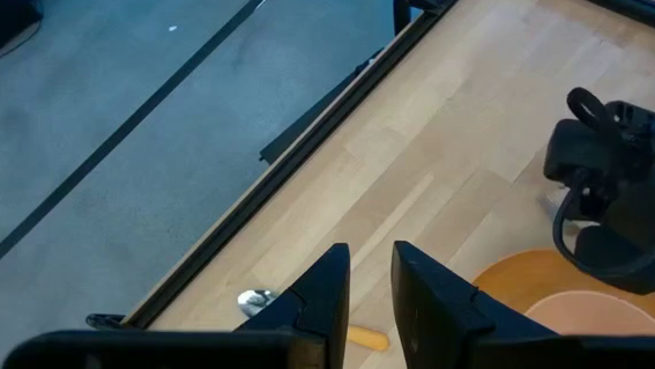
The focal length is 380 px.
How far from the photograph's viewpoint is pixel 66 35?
2137mm

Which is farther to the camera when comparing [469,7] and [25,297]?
[25,297]

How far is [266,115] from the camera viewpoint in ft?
5.481

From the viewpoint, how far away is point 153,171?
5.451ft

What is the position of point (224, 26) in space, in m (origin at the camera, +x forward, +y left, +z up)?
(1.939, 0.524, 0.807)

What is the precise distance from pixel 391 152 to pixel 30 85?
2.296 meters

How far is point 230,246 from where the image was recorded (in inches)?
20.72

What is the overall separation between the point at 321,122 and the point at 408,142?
131mm

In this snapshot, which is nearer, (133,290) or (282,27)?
(133,290)

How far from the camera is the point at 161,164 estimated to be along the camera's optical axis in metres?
1.669

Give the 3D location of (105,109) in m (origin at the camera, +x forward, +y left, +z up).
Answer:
(1.861, 1.090, 0.368)

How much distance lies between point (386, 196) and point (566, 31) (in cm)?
37.6

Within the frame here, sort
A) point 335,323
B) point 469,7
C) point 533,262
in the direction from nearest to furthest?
1. point 335,323
2. point 533,262
3. point 469,7

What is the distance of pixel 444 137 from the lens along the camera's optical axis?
1.738ft

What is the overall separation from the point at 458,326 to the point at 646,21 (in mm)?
699

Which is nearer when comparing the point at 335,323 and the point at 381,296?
the point at 335,323

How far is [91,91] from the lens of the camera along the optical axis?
192.4 cm

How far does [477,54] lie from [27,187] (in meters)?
2.024

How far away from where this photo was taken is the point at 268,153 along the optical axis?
0.990 m

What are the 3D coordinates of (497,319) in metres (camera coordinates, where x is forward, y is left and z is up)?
(0.061, -0.028, -0.022)

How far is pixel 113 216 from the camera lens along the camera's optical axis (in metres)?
1.608

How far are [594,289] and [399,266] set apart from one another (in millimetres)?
437

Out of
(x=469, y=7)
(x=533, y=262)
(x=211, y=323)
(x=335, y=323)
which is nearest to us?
(x=335, y=323)
